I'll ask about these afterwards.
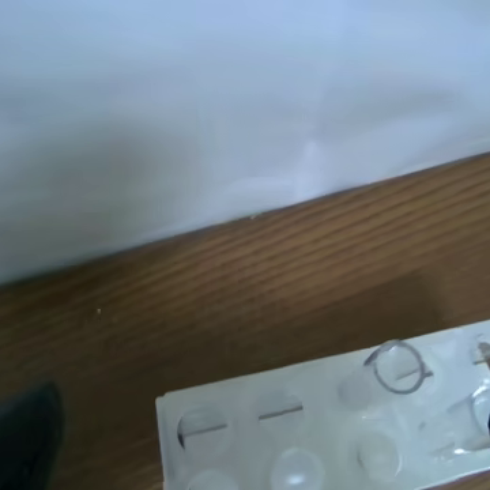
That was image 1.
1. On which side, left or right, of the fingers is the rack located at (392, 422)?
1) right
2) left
1
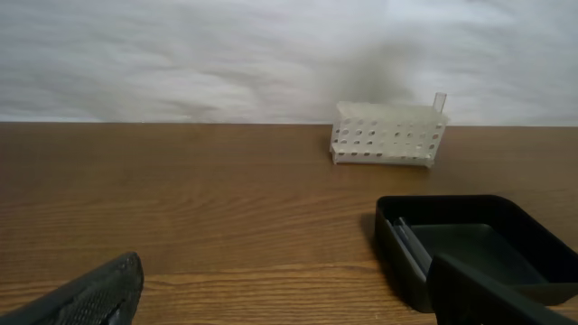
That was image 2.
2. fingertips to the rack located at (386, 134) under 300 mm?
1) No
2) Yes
1
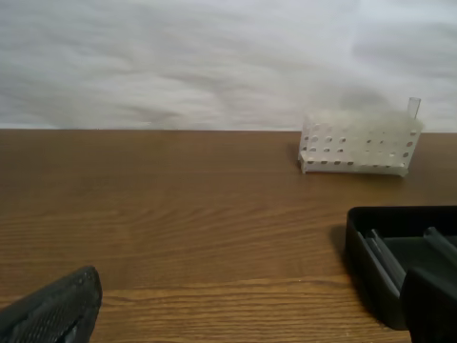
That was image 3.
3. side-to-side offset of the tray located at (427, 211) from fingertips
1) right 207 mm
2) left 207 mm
1
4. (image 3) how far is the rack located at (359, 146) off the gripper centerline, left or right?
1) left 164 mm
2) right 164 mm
2
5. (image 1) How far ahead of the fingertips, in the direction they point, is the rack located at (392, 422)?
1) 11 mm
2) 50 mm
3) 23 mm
2
